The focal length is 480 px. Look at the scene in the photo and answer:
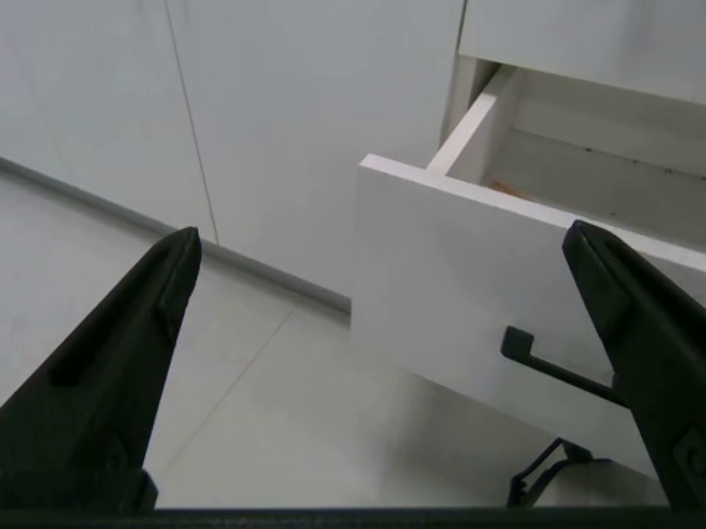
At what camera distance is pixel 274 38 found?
57.3cm

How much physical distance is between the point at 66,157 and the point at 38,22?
0.856 ft

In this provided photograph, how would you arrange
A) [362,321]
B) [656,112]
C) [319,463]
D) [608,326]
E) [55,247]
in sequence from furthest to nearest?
[55,247], [319,463], [656,112], [362,321], [608,326]

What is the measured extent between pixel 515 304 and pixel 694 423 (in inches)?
10.57

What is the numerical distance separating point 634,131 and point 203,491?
0.779 meters

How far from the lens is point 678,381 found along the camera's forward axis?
0.284ft

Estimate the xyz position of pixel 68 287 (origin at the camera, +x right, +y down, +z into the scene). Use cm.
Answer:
(-54.3, 4.4, 90.2)

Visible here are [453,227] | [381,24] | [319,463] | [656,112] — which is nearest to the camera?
[453,227]

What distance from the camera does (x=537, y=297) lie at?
330mm

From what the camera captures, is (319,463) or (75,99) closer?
(319,463)

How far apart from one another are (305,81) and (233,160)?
19.5 cm

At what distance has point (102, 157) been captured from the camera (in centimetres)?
87.2

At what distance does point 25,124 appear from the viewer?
3.021 ft

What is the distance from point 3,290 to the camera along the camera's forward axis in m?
0.894

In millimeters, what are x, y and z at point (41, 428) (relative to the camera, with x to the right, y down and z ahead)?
(-47, 25, 70)

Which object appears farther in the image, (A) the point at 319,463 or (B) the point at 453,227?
(A) the point at 319,463

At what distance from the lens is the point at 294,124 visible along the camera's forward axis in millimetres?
632

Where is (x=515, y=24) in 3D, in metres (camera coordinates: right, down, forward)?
(0.155, -0.228, 0.451)

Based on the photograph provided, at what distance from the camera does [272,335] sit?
84.1cm

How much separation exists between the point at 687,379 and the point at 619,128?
668 millimetres

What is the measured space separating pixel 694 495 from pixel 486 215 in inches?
9.38

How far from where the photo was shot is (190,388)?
77.1cm

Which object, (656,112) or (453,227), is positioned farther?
(656,112)
